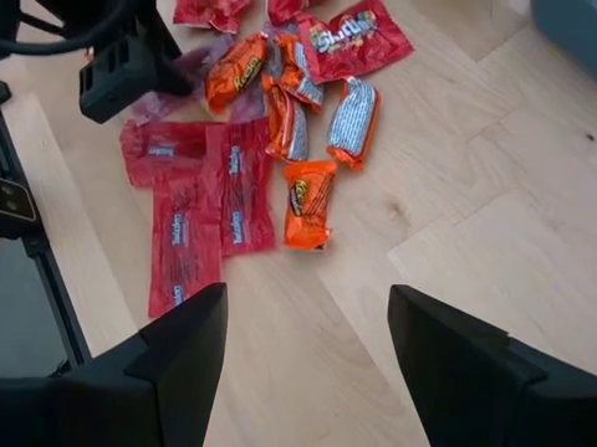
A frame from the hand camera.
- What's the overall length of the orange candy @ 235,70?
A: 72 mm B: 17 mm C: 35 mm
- A
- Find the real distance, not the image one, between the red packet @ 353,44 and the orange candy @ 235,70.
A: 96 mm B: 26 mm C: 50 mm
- A
